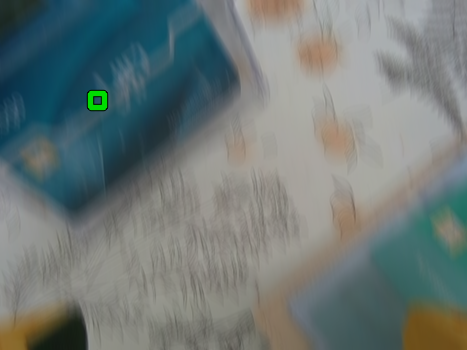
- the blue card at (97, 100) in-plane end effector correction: left: 5.3 cm and up: 5.4 cm
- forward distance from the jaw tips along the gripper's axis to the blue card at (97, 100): 5.3 cm
